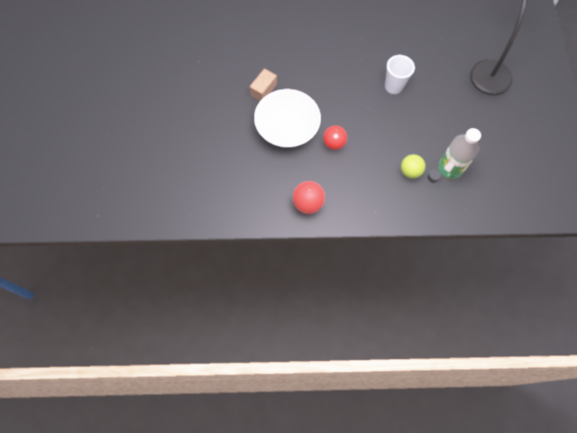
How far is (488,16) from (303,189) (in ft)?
2.69

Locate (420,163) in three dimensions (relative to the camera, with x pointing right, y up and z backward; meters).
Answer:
(0.331, 0.132, -1.281)

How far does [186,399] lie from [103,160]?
981 mm

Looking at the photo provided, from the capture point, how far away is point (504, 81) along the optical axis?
1.42 m

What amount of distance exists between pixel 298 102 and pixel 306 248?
83.6 centimetres

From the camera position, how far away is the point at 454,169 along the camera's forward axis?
49.66 inches

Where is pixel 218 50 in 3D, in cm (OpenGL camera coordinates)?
(-19.9, 47.4, -146.0)

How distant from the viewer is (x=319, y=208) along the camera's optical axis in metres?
1.25

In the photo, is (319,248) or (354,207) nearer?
(354,207)

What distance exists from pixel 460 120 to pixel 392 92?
0.20 m

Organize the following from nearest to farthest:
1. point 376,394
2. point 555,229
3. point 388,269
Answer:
point 555,229 → point 376,394 → point 388,269

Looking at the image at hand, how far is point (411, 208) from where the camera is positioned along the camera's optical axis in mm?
1295

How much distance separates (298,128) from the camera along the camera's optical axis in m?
1.37

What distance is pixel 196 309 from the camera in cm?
198.5

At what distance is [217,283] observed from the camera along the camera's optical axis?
2.02 m

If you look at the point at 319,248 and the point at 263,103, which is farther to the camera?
the point at 319,248

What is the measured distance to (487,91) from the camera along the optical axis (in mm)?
1407
